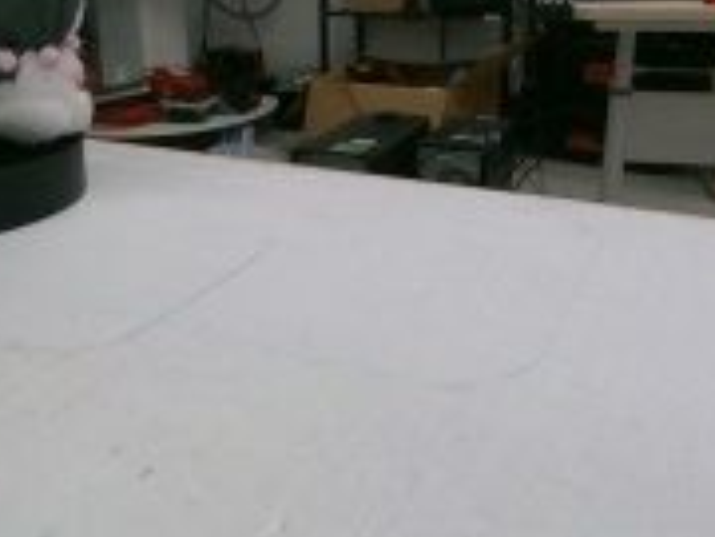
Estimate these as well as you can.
camera-to-bare mat at (323, 371) distance = 0.9ft.
camera-to-toy at (17, 21) distance = 1.4ft.
camera-to-point (109, 29) distance = 9.8ft.
camera-to-point (665, 81) distance = 8.7ft.
camera-to-point (307, 129) distance = 9.1ft.
camera-to-point (597, 77) distance = 9.1ft.
closer one (point (260, 145), point (621, 467)) = Point (621, 467).
distance camera to point (180, 117) = 9.7ft.
